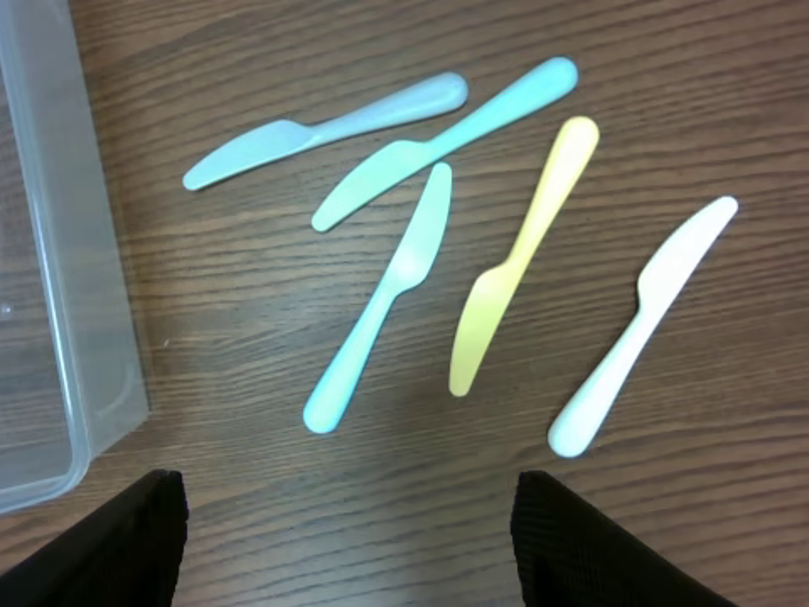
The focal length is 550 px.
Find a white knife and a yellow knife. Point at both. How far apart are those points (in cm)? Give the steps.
White knife: at (668, 270), depth ≈ 30.7 cm
Yellow knife: at (577, 137), depth ≈ 30.9 cm
Offset in the image plane ≈ 9.1 cm
Depth offset = 30.9 - 30.7 = 0.2 cm
Total distance = √(offset in the image plane² + depth offset²) = √(9.1² + 0.2²) = 9.1 cm
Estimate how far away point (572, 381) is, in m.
0.316
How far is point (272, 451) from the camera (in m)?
0.330
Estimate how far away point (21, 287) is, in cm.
34.1
